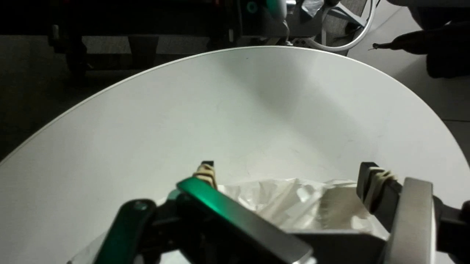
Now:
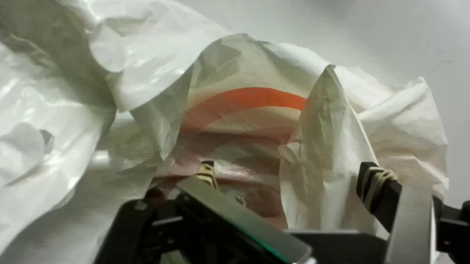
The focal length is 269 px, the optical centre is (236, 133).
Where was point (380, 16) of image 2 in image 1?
[309, 116]
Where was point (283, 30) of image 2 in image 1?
[250, 129]
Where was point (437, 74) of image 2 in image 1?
[346, 150]
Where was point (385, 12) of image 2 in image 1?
[311, 114]
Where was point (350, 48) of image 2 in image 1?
[293, 138]
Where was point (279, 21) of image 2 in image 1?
[247, 123]
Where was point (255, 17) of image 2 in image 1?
[230, 121]
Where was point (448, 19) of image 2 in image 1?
[346, 116]
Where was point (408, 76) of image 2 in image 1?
[330, 152]
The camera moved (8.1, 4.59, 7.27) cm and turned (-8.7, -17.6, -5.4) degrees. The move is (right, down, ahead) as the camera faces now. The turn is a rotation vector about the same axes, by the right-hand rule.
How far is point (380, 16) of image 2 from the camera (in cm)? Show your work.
Match in image 1: (309, 116)
Lens distortion: small
With the camera's turn undone = (309, 116) rotated by (8.7, 17.6, 5.4) degrees = (416, 81)
Disparity in y = 81 - 16 = 65 px
Pixels from centre = 81 - 133 = -52 px
Depth = (focal length × move down - pixels from centre × move ahead) / disparity = (269 × 4.59 - (-52) × 7.27) / 65 = (1234.71 - (-378.04)) / 65 = 1612.75 / 65 = 24.8 cm
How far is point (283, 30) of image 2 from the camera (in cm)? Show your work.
Match in image 1: (250, 129)
Lens distortion: small
With the camera's turn undone = (250, 129) rotated by (8.7, 17.6, 5.4) degrees = (340, 91)
Disparity in y = 91 - 30 = 61 px
Pixels from centre = 91 - 133 = -42 px
Depth = (focal length × move down - pixels from centre × move ahead) / disparity = (269 × 4.59 - (-42) × 7.27) / 61 = (1234.71 - (-305.34)) / 61 = 1540.05 / 61 = 25.2 cm
